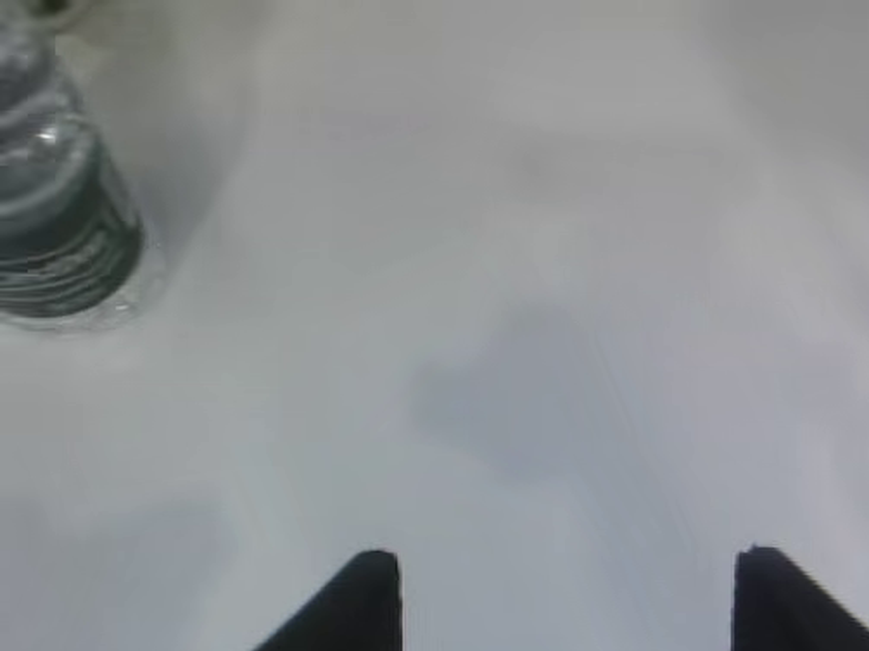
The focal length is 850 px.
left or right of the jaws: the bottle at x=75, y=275 left
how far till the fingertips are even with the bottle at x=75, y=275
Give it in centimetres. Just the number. 15.1
